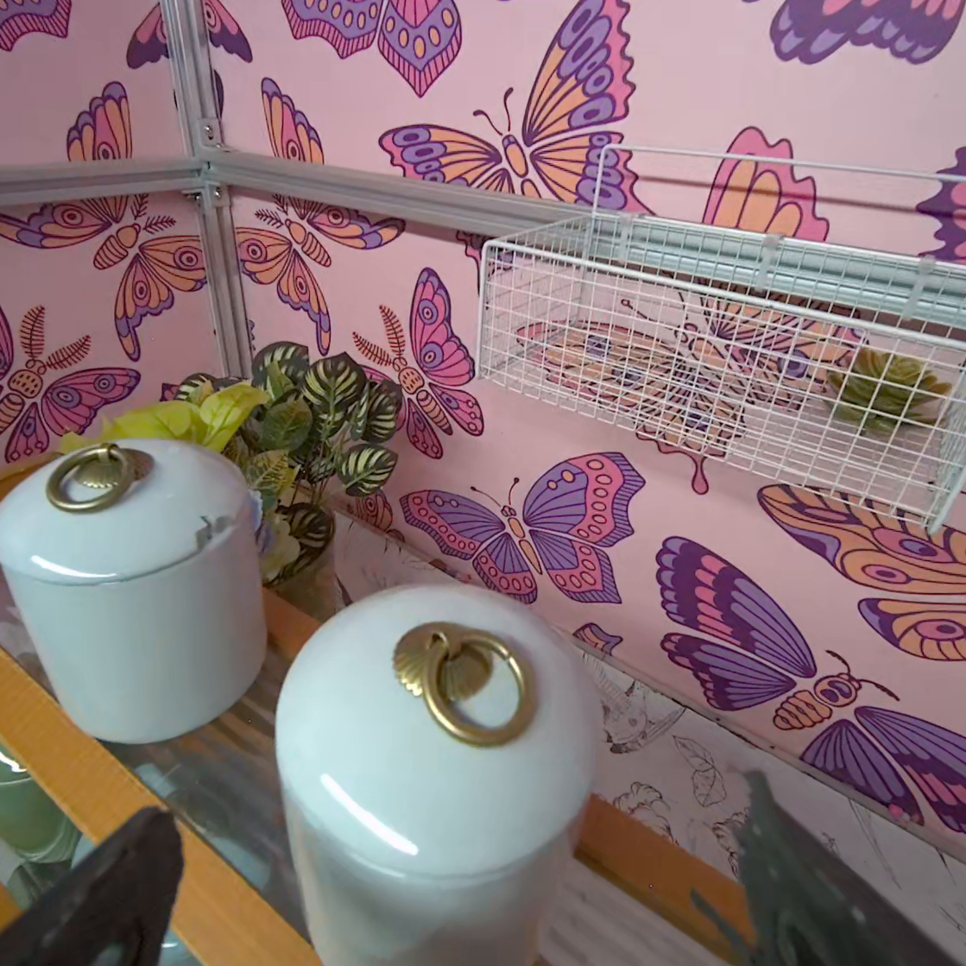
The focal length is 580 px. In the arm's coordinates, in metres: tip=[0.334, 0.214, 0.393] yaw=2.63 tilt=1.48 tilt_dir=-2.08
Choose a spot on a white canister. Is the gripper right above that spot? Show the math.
White canister: at (429, 807)
Spot straight below the gripper: (453, 918)
Error right in the image ≈ -0.005 m
Error up in the image ≈ 0.012 m
Image right, in the arm's axes = (cos(yaw), sin(yaw)) = (cos(2.63), sin(2.63)) = (-0.872, 0.490)
Image up, in the arm's axes = (-sin(yaw), cos(yaw)) = (-0.490, -0.872)
Move = error right · image right + error up · image up = -0.005 · (-0.872, 0.490) + 0.012 · (-0.490, -0.872) = (-0.002, -0.013) m
Target = tip + move = (0.334, 0.214) + (-0.002, -0.013) = (0.332, 0.201) m
Length of the move = √((-0.002)² + (-0.013)²) = 0.013 m
Lined up (within 0.02 m)? 0.013 < 0.02, so yes
